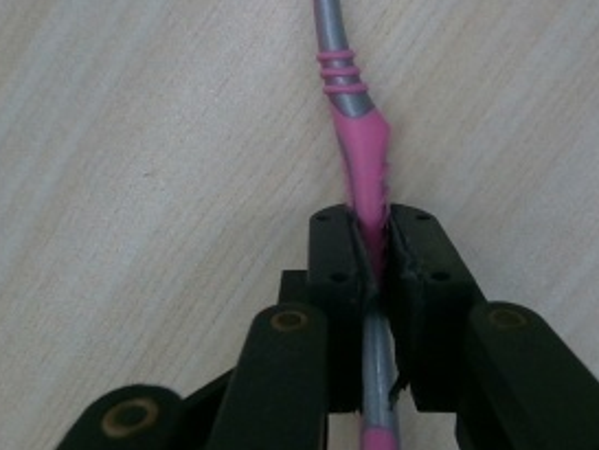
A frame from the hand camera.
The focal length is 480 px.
### If I drew a straight line from the spot at column 36, row 137 to the spot at column 518, row 218, how long would it be? I need it in cm. Number only.
11.4

### What's the depth of the spot at column 571, row 95 in this frame? I need it in cm. Number only.
10.3

### Which one is closer to the lens, the spot at column 518, row 218 or the spot at column 299, row 308, in this image?
spot at column 299, row 308

### Is it the case that the spot at column 382, row 156 is closer to the camera than the spot at column 163, row 352? Answer yes or no.
yes

### Measure how far the spot at column 163, row 352 and the spot at column 231, row 330 are from each other. I need it in cm. Number only.
1.8

### Please tell me the depth of the spot at column 36, row 137 as seen from the camera. I need it in cm. Number only.
11.4

### Based on this photo, what's the distance between the spot at column 571, row 95 and the spot at column 299, row 308? I need it in cm. Number only.
8.0

### I want to know how far the spot at column 231, row 330 is from the camera. I need it in cm. Number only.
11.7

